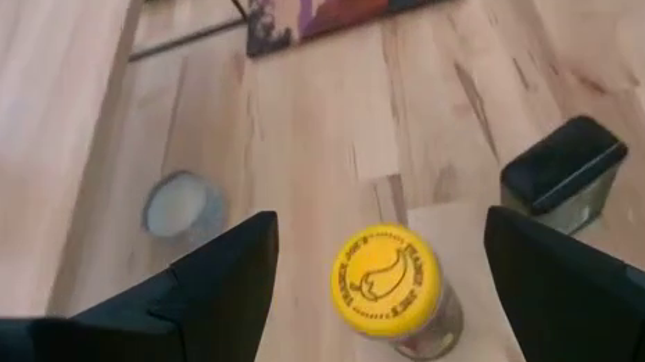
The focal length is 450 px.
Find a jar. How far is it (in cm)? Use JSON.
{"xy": [394, 298], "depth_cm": 18.5}
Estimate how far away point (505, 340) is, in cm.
26.1
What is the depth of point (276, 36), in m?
0.444
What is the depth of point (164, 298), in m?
0.064
